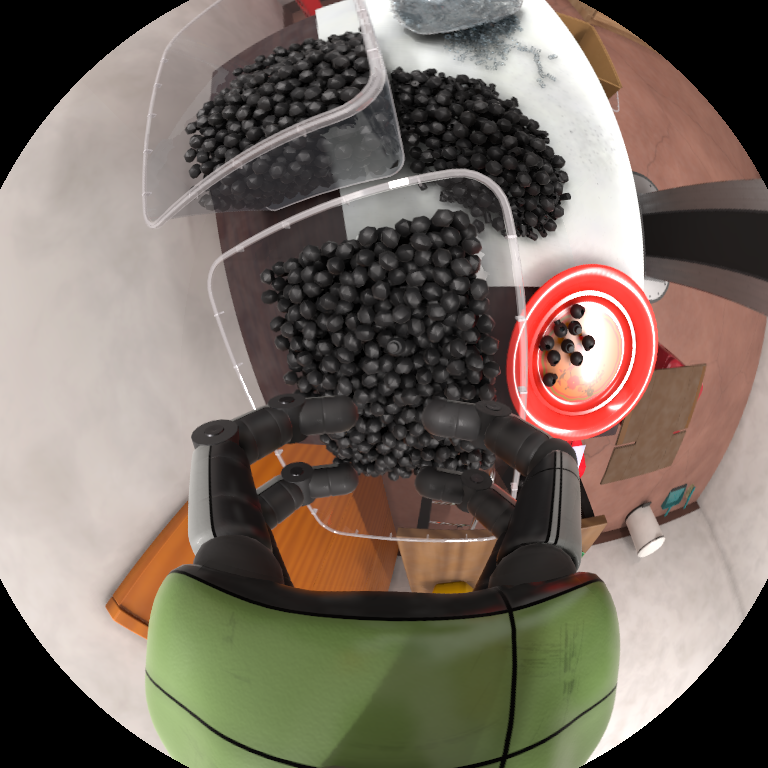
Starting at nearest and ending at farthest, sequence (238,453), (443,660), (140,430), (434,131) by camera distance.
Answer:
(443,660)
(238,453)
(434,131)
(140,430)

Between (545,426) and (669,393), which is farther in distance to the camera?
(669,393)

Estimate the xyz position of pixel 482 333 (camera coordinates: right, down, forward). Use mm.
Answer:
(99, -51, 244)

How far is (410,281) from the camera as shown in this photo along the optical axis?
22.1cm

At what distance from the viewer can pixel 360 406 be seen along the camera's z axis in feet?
0.957

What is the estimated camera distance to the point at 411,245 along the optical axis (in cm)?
22.3

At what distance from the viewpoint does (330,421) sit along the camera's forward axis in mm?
101

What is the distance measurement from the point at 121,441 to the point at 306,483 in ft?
1.350

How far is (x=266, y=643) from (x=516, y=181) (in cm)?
34.2

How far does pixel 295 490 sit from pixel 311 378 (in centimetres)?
18.5

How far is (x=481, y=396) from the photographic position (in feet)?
0.816

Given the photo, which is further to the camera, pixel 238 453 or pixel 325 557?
pixel 325 557

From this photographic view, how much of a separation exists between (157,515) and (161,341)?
313 mm

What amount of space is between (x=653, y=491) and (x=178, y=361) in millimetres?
2646

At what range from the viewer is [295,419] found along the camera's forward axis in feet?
0.318

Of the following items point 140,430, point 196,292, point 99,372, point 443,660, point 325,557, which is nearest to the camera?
point 443,660

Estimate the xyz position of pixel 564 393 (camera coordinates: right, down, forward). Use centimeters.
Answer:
(25.4, 1.3, 30.4)

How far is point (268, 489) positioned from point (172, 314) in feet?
1.544

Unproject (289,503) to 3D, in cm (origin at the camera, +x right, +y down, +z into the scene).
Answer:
(-4.1, 5.2, 9.9)

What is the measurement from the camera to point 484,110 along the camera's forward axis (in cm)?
14.2

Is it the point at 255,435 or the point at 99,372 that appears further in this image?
the point at 99,372

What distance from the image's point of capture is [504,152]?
0.172 meters

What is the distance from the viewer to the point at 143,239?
26.8 centimetres
